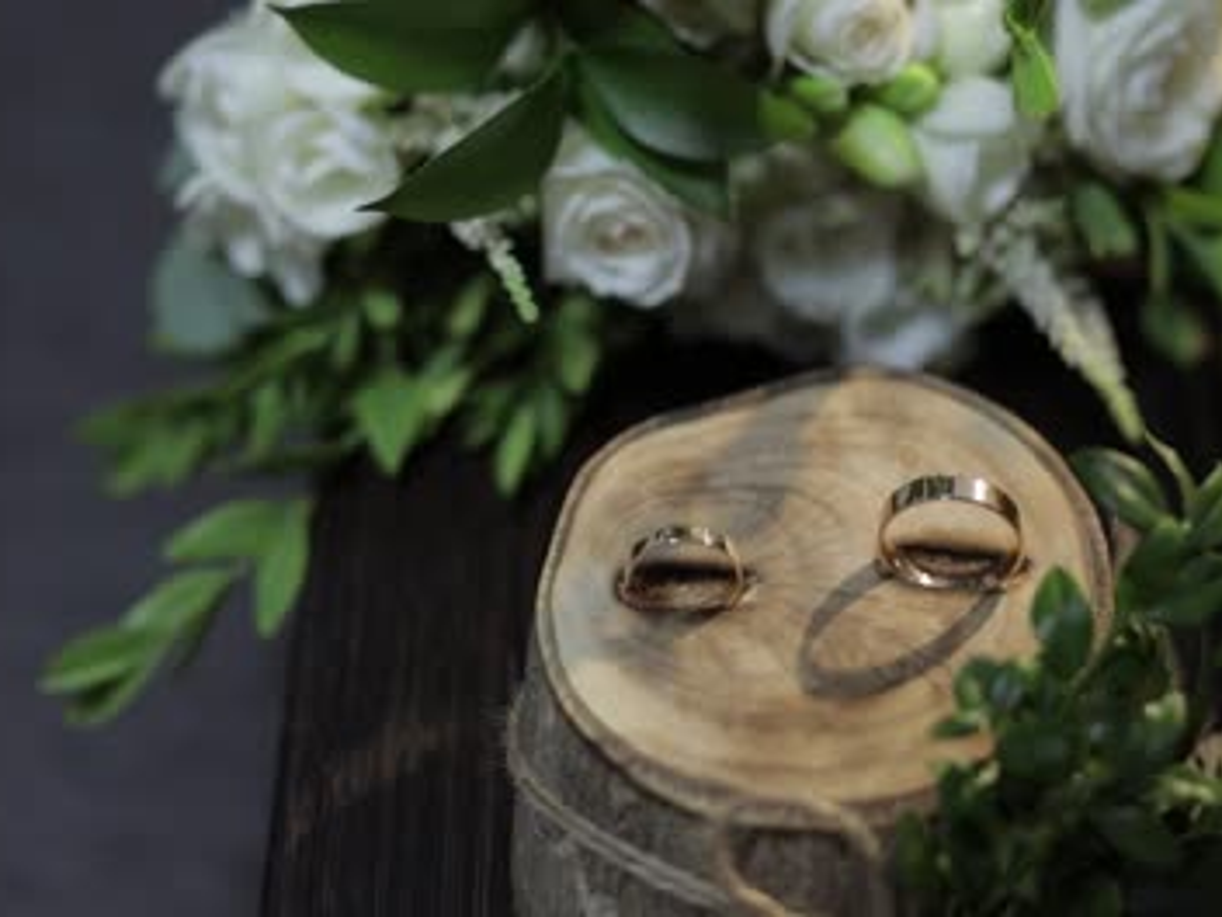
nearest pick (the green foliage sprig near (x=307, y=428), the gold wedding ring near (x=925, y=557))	the gold wedding ring
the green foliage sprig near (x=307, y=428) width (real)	4.4 centimetres
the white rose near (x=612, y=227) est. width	2.9 centimetres
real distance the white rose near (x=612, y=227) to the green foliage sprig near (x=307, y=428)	9.2 centimetres
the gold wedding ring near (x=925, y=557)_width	2.0 centimetres
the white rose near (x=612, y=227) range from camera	59.7 centimetres
